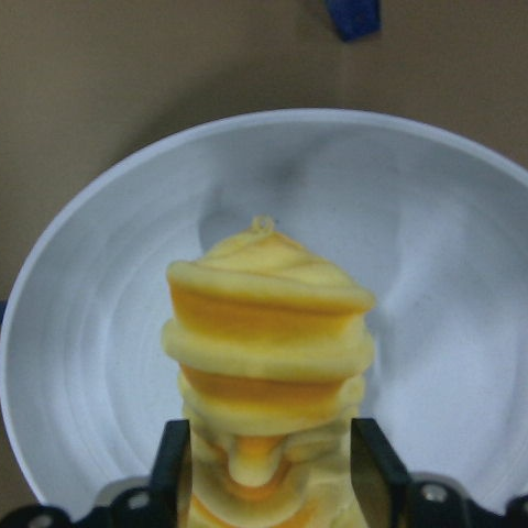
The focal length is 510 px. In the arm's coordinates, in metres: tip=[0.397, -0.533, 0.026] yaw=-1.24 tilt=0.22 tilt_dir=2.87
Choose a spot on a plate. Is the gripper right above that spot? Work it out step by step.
Plate: pixel (465, 248)
Spot straight below the gripper: (269, 448)
Offset right in the picture ≈ 0.059 m
Offset up in the picture ≈ 0.059 m
Picture right, in the arm's axes = (cos(yaw), sin(yaw)) = (cos(-1.24), sin(-1.24)) = (0.325, -0.946)
Picture up, in the arm's axes = (-sin(yaw), cos(yaw)) = (0.946, 0.325)
Move = offset right · picture right + offset up · picture up = 0.059 · (0.325, -0.946) + 0.059 · (0.946, 0.325) = (0.075, -0.037) m
Goal = tip + move = (0.397, -0.533) + (0.075, -0.037) = (0.472, -0.570) m
Distance to move = √(0.075² + (-0.037)²) = 0.084 m
Lined up (within 0.02 m)? 0.084 ≥ 0.02, so no
